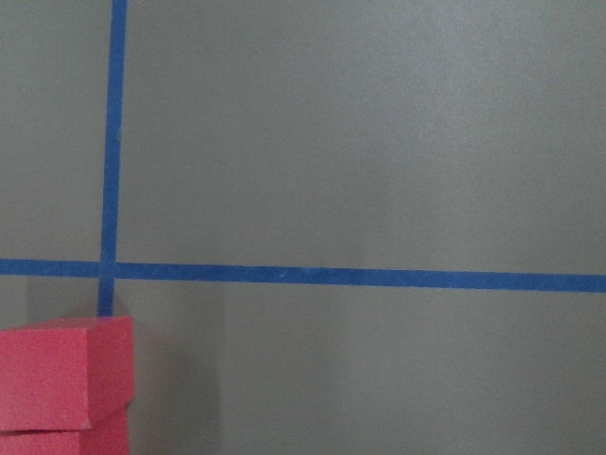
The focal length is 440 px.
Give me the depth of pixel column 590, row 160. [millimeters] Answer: 259 millimeters
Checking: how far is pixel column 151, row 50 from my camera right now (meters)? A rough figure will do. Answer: 0.28 meters
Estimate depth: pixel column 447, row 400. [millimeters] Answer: 256 millimeters
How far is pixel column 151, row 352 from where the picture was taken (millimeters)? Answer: 269 millimeters
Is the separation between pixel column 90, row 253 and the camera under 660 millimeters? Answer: Yes
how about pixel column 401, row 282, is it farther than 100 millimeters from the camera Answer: Yes
